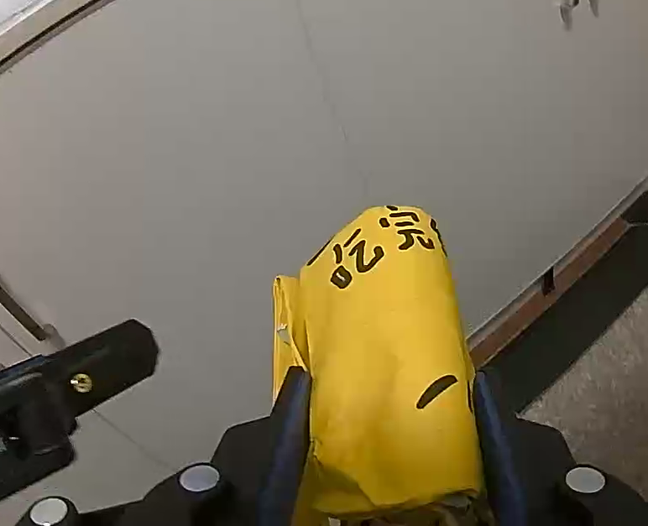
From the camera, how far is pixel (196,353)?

53.7 centimetres

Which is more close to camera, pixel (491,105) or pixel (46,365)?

Pixel (46,365)

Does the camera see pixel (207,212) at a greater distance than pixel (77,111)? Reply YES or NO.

YES

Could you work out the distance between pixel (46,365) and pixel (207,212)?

35.7 centimetres

